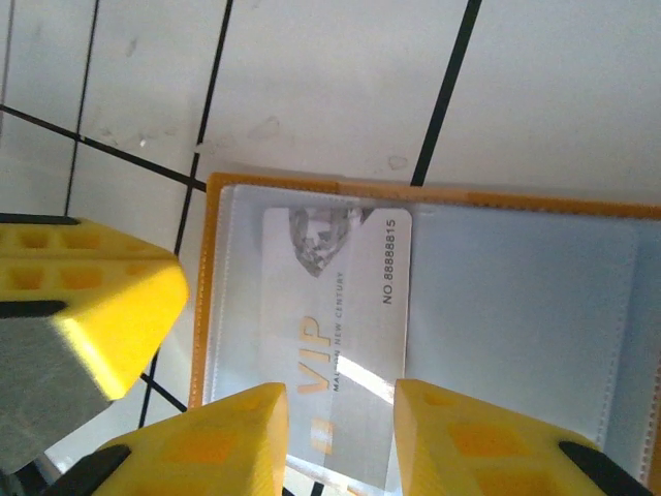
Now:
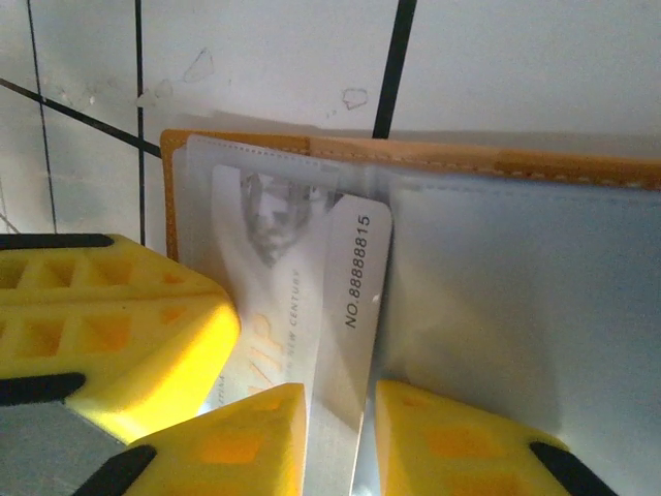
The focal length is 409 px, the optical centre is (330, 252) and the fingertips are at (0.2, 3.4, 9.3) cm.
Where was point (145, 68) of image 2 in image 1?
[209, 125]
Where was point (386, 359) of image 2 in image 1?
[420, 338]
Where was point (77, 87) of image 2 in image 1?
[128, 132]
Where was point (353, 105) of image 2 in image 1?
[396, 167]
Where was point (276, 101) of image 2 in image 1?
[331, 160]
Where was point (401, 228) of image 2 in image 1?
[422, 241]
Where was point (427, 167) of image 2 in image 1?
[442, 204]
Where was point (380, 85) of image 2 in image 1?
[418, 155]
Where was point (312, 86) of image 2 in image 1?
[364, 152]
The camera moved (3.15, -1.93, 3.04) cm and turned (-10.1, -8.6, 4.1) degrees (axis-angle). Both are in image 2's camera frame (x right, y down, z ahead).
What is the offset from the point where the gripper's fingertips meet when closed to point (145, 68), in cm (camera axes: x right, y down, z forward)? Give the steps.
Same point in image 1: (209, 125)
Lens distortion: small
With the camera's turn undone = (209, 125) rotated by (10.1, 8.6, -4.1) degrees = (256, 54)
Shift in x = 256 - 145 = 111 px
Pixels from centre = 256 - 330 = -74 px
Depth = (focal length · move right - pixels from centre · move ahead) / shift = (409 · 3.15 - (-74) · 3.04) / 111 = (1288.35 - (-224.96)) / 111 = 1513.31 / 111 = 13.6 cm
Right of the camera = (x - centre x) · depth / focal length = (145 - 330) · 13.6 / 409 = -6.2 cm
Down from the camera = (y - centre y) · depth / focal length = (68 - 252) · 13.6 / 409 = -6.1 cm
Offset = (right, down, depth) - fingertips = (-6.2, -6.1, 13.6) - (0.2, 3.4, 9.3) = (-6.4, -9.5, 4.3) cm
Between the fingers? no
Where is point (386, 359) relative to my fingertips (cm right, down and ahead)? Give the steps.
Same point in image 1: (420, 338)
Lens distortion: small
With the camera's turn undone = (420, 338) rotated by (10.1, 8.6, -4.1) degrees = (488, 258)
Shift in x = 488 - 386 = 102 px
Pixels from centre = 488 - 330 = 158 px
Depth = (focal length · move right - pixels from centre · move ahead) / shift = (409 · 3.15 - 158 · 3.04) / 102 = (1288.35 - 480.32) / 102 = 808.03 / 102 = 7.9 cm
Right of the camera = (x - centre x) · depth / focal length = (386 - 330) · 7.9 / 409 = 1.1 cm
Down from the camera = (y - centre y) · depth / focal length = (359 - 252) · 7.9 / 409 = 2.1 cm
Offset = (right, down, depth) - fingertips = (1.1, 2.1, 7.9) - (0.2, 3.4, 9.3) = (0.9, -1.3, -1.4) cm
Between the fingers? no
